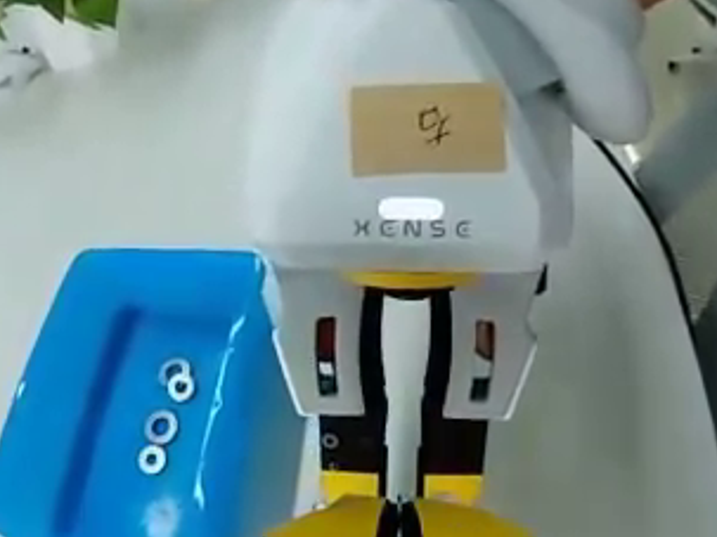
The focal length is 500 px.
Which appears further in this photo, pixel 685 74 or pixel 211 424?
pixel 685 74

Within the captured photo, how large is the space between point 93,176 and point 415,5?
40.1 centimetres

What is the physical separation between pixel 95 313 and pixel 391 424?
18.4cm

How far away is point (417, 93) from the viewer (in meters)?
0.079

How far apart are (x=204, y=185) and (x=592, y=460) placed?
1.058 feet

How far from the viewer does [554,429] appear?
23.0 cm

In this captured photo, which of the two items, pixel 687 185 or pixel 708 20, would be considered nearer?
pixel 687 185

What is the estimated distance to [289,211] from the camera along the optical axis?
0.275ft

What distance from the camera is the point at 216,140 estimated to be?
407mm

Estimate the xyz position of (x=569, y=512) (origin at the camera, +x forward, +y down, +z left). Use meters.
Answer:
(0.202, 0.116, -0.098)

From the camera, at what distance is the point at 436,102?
78 mm

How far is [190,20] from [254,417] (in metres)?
0.586

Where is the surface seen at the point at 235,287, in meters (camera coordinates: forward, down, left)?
(0.262, 0.010, 0.066)

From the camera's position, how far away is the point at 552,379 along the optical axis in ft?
0.812

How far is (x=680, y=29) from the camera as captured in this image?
2.134 meters

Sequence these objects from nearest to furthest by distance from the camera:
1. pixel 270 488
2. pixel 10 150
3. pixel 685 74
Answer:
pixel 270 488, pixel 10 150, pixel 685 74

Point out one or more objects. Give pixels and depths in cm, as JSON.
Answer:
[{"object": "container", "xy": [88, 464], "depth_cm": 23.1}]

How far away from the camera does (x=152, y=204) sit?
1.191 ft
